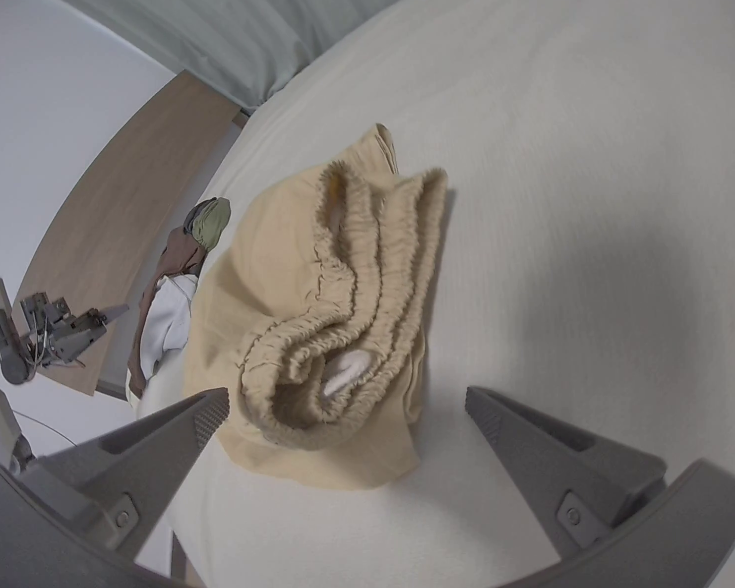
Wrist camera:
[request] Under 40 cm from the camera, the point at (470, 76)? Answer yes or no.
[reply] yes
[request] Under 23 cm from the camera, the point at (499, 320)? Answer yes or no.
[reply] yes
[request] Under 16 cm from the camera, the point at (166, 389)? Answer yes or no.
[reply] no
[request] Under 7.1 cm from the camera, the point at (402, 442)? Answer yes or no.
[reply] no
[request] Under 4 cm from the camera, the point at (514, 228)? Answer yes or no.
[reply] no
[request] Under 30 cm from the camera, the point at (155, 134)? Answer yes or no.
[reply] no
